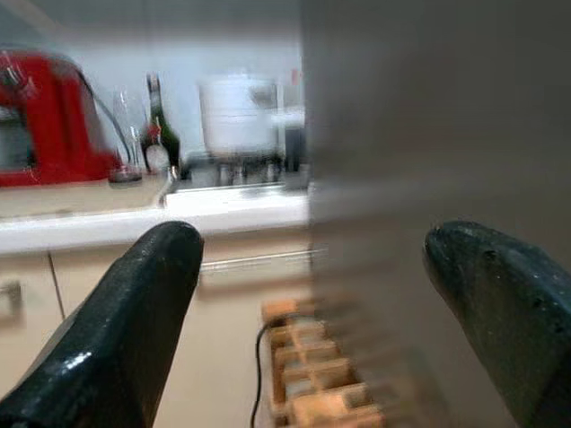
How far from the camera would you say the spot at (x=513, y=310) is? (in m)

~0.070 m.

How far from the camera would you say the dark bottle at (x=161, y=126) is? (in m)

~0.931 m.

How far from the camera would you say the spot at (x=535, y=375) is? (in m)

~0.066 m.

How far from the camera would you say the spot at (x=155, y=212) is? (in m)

~0.547 m.

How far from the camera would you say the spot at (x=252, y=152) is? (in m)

~0.869 m.

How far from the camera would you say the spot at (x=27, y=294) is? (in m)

~0.541 m.

